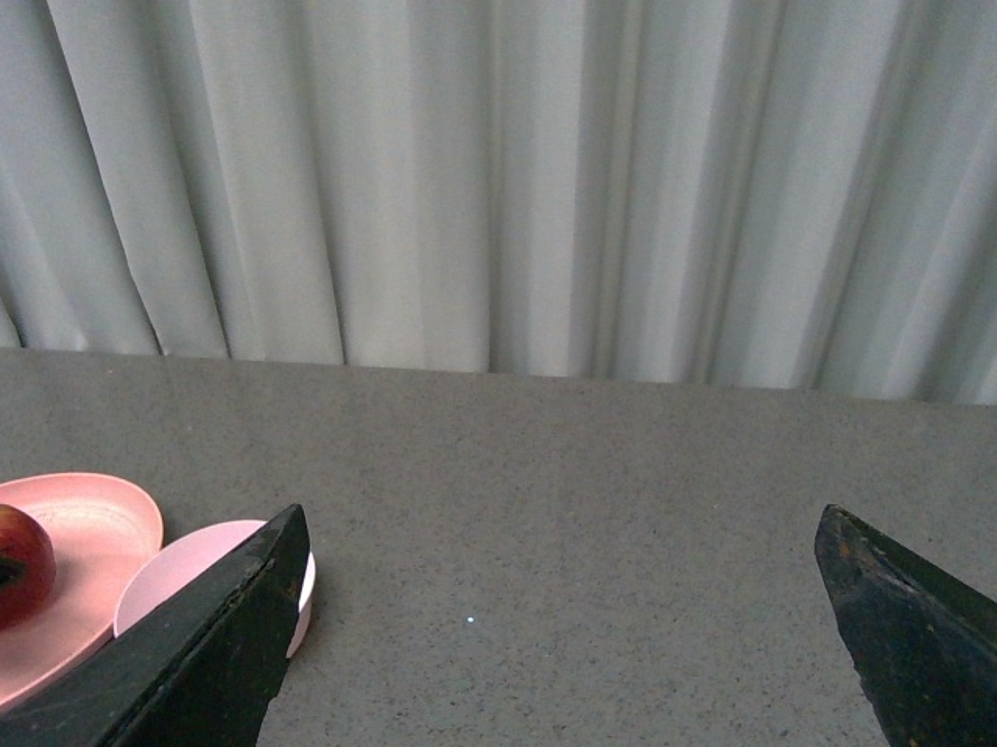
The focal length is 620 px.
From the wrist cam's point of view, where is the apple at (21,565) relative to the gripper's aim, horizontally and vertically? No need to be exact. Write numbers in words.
Left thirty-two centimetres / down twenty-three centimetres
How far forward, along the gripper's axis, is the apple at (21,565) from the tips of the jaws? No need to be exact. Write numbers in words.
Twenty-one centimetres
